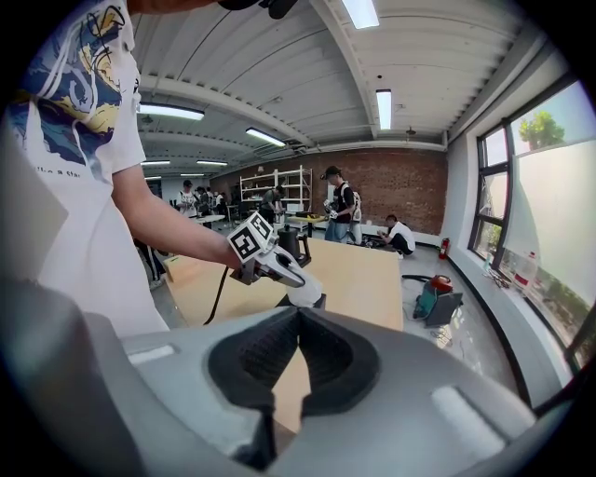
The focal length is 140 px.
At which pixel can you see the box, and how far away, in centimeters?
[318, 302], 37.1 centimeters

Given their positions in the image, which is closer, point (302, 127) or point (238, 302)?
point (238, 302)

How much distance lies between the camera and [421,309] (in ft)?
3.457

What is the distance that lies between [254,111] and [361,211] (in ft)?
11.519

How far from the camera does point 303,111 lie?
88.99 inches

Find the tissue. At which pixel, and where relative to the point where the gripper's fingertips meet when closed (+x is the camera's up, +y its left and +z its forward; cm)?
(304, 290), offset (-7.4, -1.8, 22.1)

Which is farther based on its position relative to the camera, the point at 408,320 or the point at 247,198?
the point at 247,198

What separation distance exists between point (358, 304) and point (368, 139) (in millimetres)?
4323

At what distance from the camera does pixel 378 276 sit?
0.610 meters

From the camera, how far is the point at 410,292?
1487mm

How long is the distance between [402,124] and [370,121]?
904mm

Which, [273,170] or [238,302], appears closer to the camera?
[238,302]

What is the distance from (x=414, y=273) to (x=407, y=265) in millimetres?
310

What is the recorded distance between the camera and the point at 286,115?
2.434 metres

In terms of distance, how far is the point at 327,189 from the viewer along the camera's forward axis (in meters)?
4.132

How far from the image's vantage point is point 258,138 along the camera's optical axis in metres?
3.506

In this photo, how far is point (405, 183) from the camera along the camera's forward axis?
2967mm

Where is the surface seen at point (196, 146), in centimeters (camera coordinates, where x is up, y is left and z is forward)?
(281.2, 317.0, 332.2)

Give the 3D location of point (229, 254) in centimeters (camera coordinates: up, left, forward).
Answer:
(-4.0, 16.3, 30.7)
